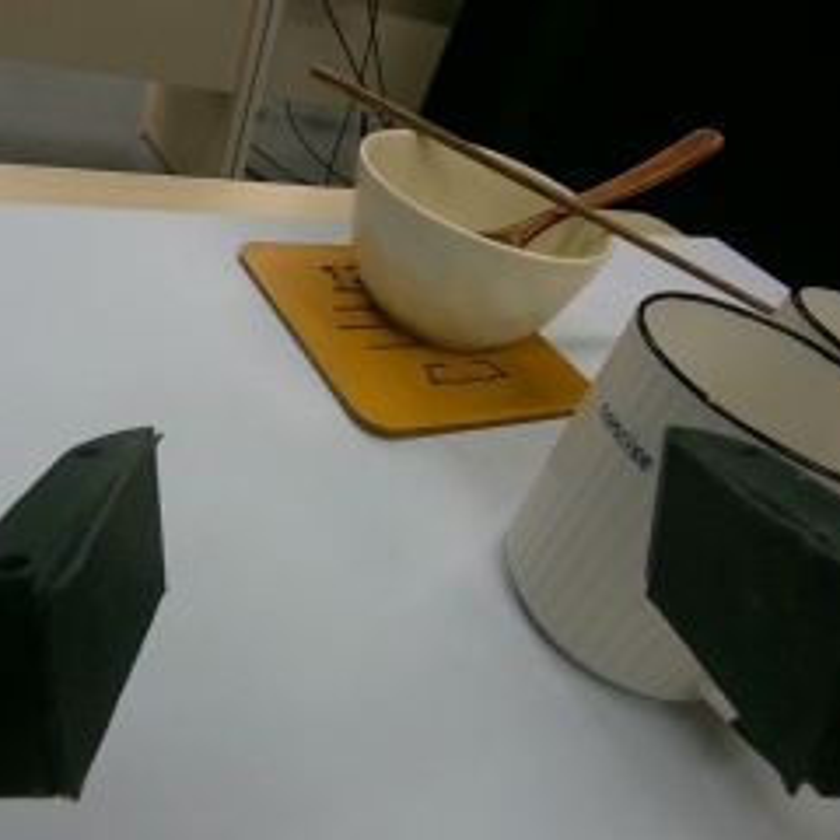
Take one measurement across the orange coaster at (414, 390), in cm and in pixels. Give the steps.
Physical size ≈ 12.9 cm
Opposite edges: (263, 293), (529, 419)
Size in pixels = √((529 − 263)² + (419 − 293)²) = 294 px
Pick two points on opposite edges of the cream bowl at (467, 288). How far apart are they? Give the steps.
Physical size ≈ 10.0 cm
Opposite edges: (356, 201), (563, 311)
Size in pixels = √((563 − 356)² + (311 − 201)²) = 234 px
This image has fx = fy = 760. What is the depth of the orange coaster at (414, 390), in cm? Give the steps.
Depth = focal length × physical size ÷ size in pixels = 760 × 12.9 ÷ 294 = 33.3 cm
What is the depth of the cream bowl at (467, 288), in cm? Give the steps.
Depth = focal length × physical size ÷ size in pixels = 760 × 10.0 ÷ 234 = 32.5 cm
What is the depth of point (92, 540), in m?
0.072
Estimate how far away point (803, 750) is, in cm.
7.2
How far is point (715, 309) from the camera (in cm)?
23.4
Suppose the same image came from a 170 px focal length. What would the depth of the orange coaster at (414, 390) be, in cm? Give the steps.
Depth = focal length × physical size ÷ size in pixels = 170 × 12.9 ÷ 294 = 7.5 cm
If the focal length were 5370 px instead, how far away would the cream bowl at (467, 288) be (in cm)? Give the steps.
Depth = focal length × physical size ÷ size in pixels = 5370 × 10.0 ÷ 234 = 229.5 cm
